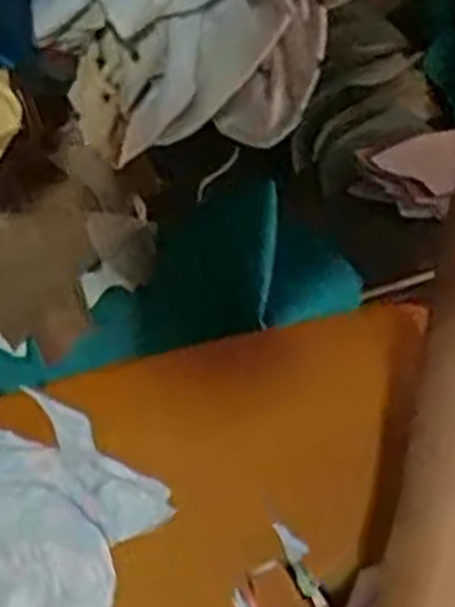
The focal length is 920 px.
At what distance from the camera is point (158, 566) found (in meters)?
0.502

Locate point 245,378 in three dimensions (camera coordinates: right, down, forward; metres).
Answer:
(0.010, 0.043, 0.538)

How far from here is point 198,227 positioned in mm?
692

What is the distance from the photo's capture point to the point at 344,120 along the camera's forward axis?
27.56 inches

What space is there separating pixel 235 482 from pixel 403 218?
0.885 feet

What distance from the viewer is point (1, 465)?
1.714 ft

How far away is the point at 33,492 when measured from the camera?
0.505m

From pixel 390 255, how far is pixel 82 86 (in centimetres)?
29.4

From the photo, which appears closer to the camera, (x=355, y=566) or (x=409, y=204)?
(x=355, y=566)

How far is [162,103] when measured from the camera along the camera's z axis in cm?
48.6

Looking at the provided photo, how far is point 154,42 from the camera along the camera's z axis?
466 mm

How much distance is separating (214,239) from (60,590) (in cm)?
29.0

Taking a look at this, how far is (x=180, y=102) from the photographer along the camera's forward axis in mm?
486

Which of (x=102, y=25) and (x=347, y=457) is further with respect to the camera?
(x=347, y=457)

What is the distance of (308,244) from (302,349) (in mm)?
171

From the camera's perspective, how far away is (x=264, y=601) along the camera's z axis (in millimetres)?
488

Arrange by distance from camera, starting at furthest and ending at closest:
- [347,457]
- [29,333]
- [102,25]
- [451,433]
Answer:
[29,333] → [347,457] → [102,25] → [451,433]

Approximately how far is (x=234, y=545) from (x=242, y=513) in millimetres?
17

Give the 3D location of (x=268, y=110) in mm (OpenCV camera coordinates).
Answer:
(23, -110, 517)

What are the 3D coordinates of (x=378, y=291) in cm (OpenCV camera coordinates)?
(11.2, -0.9, 68.6)

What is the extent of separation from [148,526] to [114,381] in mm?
92

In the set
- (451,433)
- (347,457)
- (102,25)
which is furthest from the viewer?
(347,457)

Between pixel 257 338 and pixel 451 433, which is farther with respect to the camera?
pixel 257 338
